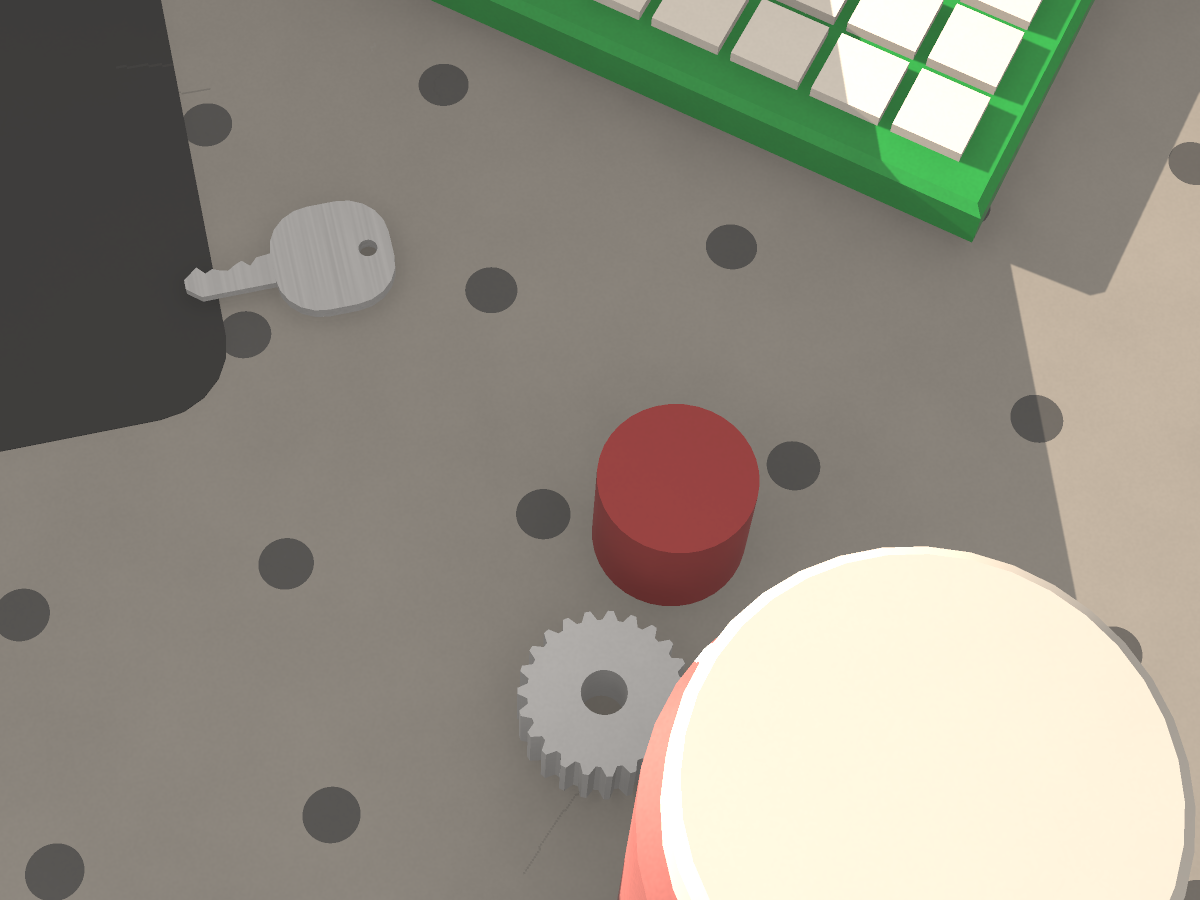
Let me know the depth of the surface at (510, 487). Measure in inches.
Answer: 18 inches
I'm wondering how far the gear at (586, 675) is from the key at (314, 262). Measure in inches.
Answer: 4 inches
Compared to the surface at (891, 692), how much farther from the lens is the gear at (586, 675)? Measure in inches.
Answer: 4 inches
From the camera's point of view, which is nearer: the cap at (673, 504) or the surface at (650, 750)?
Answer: the surface at (650, 750)
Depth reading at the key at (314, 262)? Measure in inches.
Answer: 19 inches
